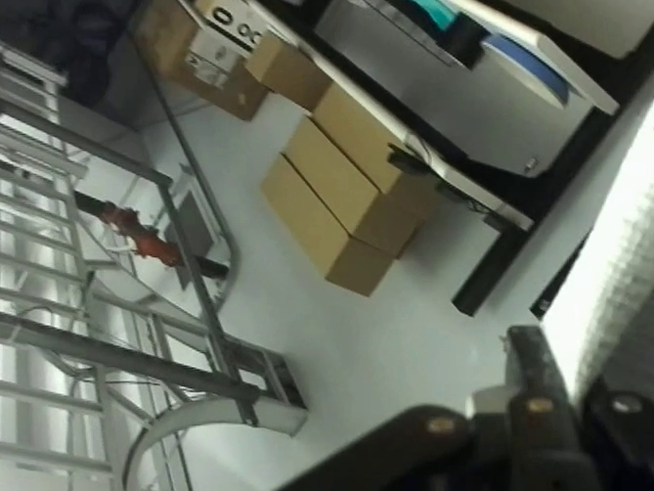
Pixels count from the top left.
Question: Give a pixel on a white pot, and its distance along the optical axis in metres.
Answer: white pot not visible

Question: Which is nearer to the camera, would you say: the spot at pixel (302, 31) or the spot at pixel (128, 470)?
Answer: spot at pixel (128, 470)

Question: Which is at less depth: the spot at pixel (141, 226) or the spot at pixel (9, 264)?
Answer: spot at pixel (9, 264)

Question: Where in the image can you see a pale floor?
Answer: (325, 348)

